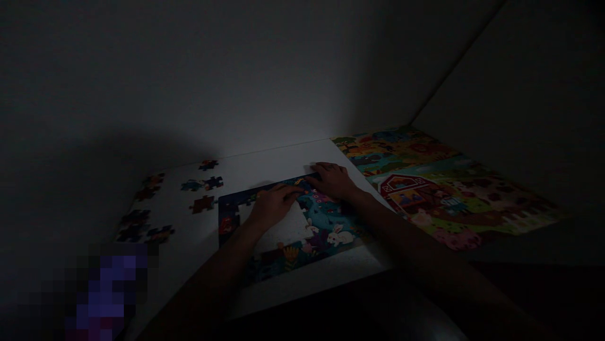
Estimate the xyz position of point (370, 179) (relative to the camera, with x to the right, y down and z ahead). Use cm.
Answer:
(18.1, 2.7, 37.8)

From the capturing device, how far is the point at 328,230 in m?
0.291

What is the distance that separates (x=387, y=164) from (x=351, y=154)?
0.345 ft

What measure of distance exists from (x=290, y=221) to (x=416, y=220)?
255mm

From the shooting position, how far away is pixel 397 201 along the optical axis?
1.080 feet

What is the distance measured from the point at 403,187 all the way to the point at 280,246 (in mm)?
328

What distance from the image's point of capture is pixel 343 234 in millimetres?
285

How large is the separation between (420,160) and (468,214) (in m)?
0.198

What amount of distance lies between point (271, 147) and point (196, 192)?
0.885 feet

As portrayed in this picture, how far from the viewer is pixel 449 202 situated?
321 millimetres

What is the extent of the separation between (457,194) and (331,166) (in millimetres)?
294

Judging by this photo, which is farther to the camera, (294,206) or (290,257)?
(294,206)

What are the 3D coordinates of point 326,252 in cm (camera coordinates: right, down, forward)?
(4.7, 19.2, 26.3)

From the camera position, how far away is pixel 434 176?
14.70 inches

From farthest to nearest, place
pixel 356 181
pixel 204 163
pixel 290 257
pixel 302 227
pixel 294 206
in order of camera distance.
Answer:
pixel 204 163, pixel 356 181, pixel 294 206, pixel 302 227, pixel 290 257

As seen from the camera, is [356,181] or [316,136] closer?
[356,181]

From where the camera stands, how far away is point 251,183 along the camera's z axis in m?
0.392

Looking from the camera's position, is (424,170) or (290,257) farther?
(424,170)

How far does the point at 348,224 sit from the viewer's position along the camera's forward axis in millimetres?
297

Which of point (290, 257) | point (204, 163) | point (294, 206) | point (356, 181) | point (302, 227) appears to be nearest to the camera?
point (290, 257)

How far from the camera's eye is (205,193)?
382 mm

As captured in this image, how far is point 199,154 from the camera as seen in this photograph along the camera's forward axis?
474 mm

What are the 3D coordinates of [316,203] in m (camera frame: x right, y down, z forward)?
(0.037, 0.099, 0.336)
